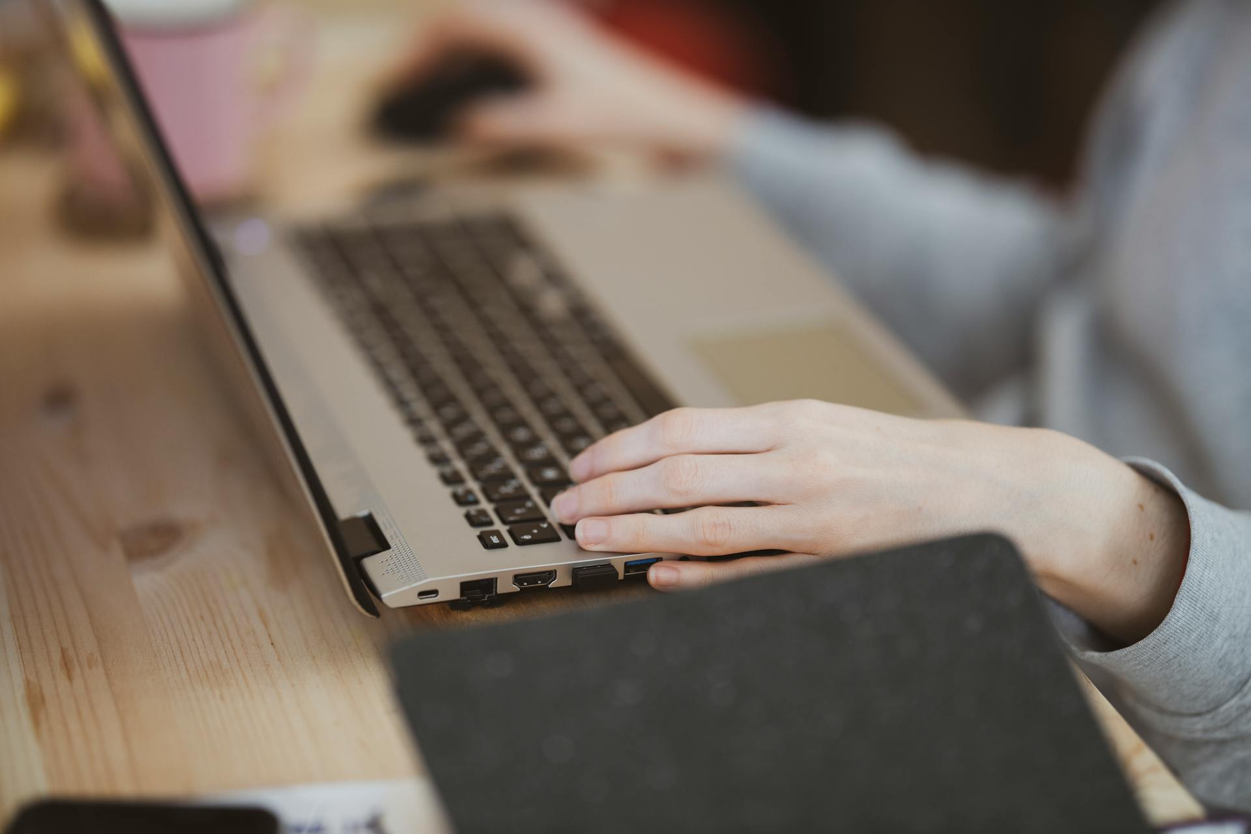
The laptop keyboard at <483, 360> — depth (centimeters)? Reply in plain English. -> In camera coordinates, the laptop keyboard at <483, 360> has a depth of 100.7 centimeters.
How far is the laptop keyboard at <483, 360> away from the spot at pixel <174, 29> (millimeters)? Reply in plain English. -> Straight-line distance, the laptop keyboard at <483, 360> to the spot at pixel <174, 29>: 349 millimeters.
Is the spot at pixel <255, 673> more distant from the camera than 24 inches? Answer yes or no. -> Yes.
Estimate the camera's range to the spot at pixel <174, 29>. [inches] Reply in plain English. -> The spot at pixel <174, 29> appears at a camera distance of 45.6 inches.
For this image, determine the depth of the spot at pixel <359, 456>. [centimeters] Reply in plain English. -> From the viewpoint of this photo, the spot at pixel <359, 456> is 89.8 centimeters away.
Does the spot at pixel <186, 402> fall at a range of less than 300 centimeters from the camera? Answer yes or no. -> Yes.
